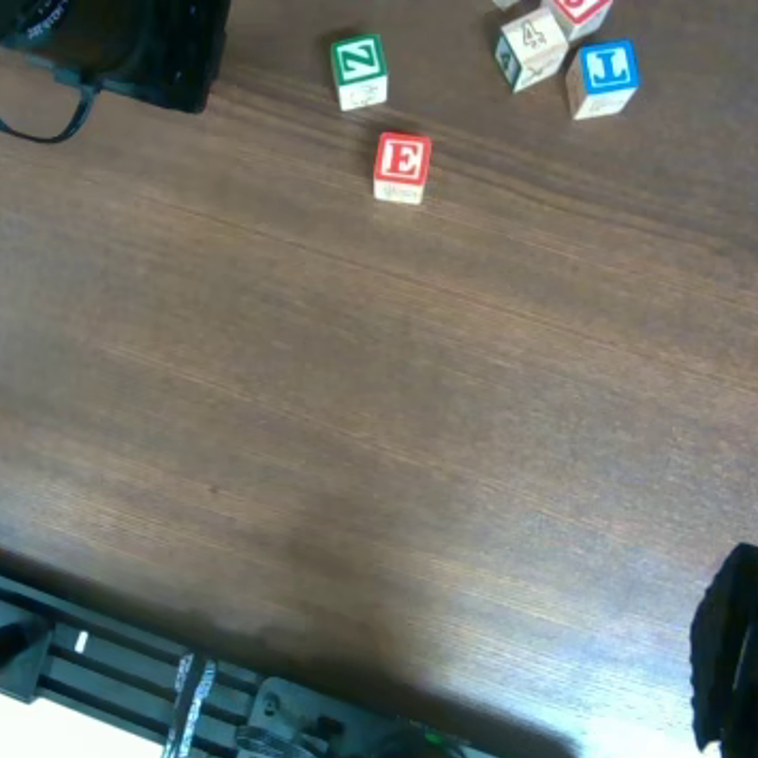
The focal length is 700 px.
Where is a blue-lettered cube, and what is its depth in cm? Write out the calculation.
Location: (601, 77)
Edges: (598, 43), (607, 113)
Apparent size = √((607 - 598)² + (113 - 43)²) = 71 px
Actual size ≈ 4.0 cm
Depth = focal length · actual size / apparent size = 700 · 4.0 / 71 = 39.4 cm
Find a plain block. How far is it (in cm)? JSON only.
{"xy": [530, 50], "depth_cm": 41.2}
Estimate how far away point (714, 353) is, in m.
0.411
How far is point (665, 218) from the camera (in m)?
0.423
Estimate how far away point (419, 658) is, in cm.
41.0
